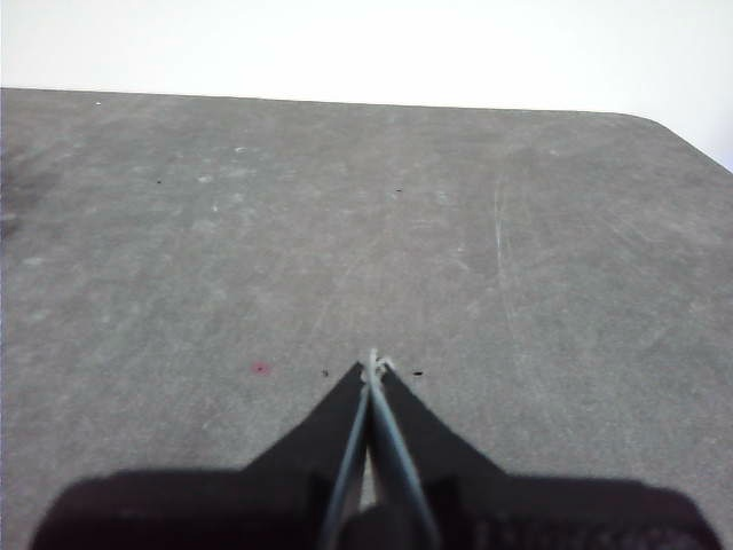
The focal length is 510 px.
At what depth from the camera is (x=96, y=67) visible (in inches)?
26.86

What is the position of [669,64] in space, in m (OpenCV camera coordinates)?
(0.390, -0.277, 0.688)

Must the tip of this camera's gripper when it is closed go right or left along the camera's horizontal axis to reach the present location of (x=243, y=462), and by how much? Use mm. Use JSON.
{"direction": "left", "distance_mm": 62}

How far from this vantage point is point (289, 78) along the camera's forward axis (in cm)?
69.5

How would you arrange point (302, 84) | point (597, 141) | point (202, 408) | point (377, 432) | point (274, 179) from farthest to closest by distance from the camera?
point (302, 84), point (597, 141), point (274, 179), point (202, 408), point (377, 432)

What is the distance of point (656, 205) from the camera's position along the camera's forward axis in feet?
1.649

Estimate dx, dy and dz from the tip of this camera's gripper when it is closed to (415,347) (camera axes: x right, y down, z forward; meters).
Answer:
(0.024, 0.020, 0.184)

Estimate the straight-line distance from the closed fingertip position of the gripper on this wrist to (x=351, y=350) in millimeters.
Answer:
181

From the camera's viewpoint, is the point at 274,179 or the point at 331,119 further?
the point at 331,119

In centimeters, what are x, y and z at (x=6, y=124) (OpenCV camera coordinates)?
(-41.7, -16.9, 58.3)

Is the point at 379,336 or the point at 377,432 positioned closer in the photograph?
the point at 377,432

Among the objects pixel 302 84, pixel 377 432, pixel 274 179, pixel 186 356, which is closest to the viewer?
pixel 377 432

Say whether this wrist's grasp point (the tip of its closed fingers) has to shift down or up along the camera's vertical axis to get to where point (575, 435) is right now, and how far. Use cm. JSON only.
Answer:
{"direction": "down", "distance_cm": 5.8}

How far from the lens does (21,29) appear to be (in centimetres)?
65.1

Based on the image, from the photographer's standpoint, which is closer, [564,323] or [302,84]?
[564,323]

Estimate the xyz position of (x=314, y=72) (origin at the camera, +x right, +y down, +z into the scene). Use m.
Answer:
(-0.082, -0.268, 0.691)

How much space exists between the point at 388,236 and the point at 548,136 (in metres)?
0.341

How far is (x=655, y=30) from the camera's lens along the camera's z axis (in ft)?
2.176

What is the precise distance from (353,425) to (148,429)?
0.201m

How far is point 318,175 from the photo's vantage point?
0.518 m

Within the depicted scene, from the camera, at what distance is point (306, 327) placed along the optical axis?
32.7 cm

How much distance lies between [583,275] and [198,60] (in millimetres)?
559

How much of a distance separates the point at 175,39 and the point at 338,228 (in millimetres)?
414

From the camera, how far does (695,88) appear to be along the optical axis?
707mm

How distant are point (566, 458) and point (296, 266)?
22.1cm

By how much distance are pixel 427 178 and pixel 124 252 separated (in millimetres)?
291

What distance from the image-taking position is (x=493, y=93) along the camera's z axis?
2.332 feet
